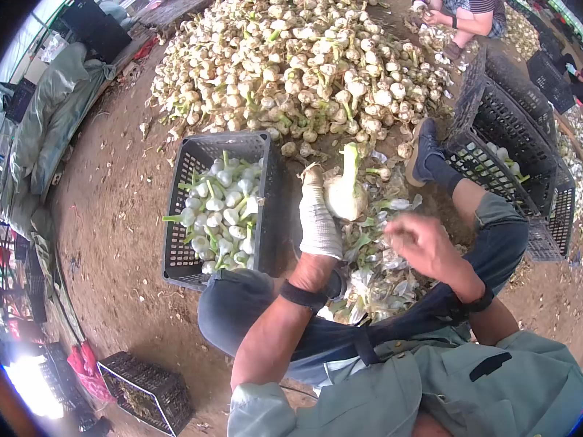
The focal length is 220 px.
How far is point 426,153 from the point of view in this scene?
62.8 centimetres

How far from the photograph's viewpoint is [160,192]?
2.834 ft

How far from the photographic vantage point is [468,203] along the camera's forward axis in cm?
46.9

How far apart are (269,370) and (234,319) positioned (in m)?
0.092

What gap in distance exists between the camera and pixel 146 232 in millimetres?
852

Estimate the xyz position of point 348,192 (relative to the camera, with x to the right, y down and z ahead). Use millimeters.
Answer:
(74, -34, 282)

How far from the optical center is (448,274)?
0.249 meters

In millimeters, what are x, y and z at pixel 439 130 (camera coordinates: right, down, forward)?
(600, -361, 716)

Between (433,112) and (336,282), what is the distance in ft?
2.645

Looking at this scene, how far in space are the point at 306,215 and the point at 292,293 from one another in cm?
10.9

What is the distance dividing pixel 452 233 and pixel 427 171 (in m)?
0.286

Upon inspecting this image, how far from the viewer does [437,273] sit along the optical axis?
0.839 feet

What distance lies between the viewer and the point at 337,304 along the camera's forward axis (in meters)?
0.677

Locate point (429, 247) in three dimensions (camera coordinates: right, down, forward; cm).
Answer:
(18.9, 4.2, 26.4)

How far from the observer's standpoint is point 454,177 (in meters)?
0.533

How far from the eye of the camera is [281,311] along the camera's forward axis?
289 millimetres

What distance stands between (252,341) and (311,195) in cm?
22.0

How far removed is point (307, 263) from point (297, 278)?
0.084 feet
